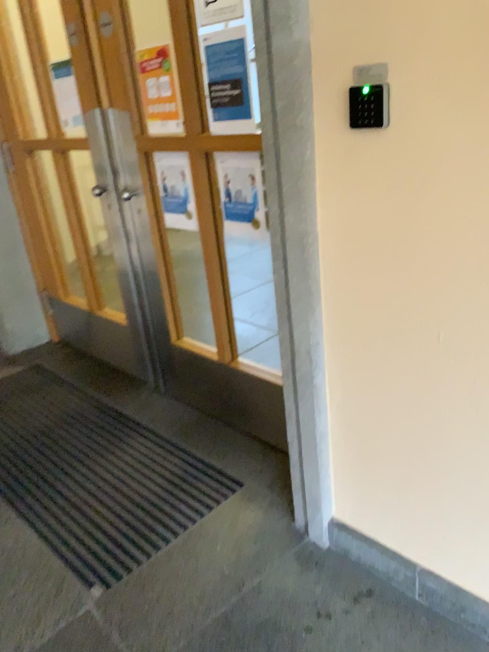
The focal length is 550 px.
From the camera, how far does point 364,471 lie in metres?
1.55

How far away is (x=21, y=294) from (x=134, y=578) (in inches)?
84.2

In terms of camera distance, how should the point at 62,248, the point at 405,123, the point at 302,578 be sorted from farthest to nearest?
the point at 62,248
the point at 302,578
the point at 405,123

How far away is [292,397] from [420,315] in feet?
1.66

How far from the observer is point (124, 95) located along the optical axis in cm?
213

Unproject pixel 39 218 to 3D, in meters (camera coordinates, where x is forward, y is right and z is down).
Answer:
(3.16, -1.19, -0.63)

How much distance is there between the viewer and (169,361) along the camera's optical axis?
2.68 meters

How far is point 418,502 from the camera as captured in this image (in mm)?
1447

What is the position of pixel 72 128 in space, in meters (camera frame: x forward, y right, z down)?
(2.85, -0.90, -1.04)

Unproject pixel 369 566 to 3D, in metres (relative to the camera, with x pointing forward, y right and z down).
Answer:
(1.63, 0.37, 0.71)

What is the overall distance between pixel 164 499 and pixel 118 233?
1159 mm

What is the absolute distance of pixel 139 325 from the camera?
263cm

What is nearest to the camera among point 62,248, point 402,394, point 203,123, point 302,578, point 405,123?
point 405,123

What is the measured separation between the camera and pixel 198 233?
2.12 m

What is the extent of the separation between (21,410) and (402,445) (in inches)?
80.0

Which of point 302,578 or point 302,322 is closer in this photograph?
point 302,322

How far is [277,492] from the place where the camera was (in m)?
2.00

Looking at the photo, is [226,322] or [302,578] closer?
[302,578]

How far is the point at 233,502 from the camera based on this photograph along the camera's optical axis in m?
1.98

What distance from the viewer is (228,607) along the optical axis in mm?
1576

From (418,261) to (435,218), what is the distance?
0.35 ft

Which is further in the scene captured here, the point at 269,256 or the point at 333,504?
the point at 333,504

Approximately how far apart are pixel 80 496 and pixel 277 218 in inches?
53.3
